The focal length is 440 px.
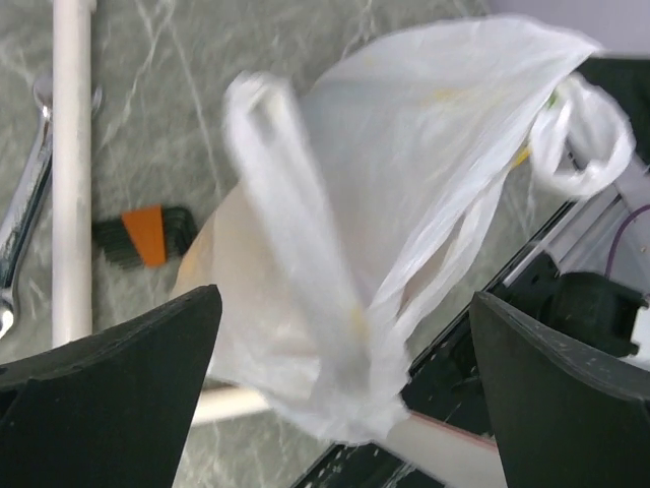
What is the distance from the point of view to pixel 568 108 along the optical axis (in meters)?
0.235

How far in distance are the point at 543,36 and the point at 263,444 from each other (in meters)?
0.395

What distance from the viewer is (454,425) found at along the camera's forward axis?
0.469 metres

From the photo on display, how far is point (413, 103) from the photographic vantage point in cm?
29.9

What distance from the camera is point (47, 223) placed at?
1.189 ft

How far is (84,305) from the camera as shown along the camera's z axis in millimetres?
342

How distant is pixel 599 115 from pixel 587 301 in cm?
22.6

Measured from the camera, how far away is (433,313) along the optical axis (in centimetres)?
48.3

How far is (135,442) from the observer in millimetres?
99

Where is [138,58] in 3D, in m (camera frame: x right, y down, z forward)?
(-0.164, -0.164, 0.402)

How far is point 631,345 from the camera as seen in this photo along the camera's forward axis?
0.367 meters

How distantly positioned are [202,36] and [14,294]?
274 mm

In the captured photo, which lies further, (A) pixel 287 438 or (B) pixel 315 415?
(A) pixel 287 438

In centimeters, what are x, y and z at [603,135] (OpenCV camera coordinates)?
(14.8, -5.7, 21.9)

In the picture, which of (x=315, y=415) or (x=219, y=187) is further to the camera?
(x=219, y=187)

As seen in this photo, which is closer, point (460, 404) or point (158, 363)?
point (158, 363)

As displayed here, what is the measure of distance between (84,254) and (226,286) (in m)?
0.132

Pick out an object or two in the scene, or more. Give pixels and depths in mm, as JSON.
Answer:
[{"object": "loop handles", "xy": [583, 142], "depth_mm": 230}, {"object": "wrench", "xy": [14, 245], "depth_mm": 351}]
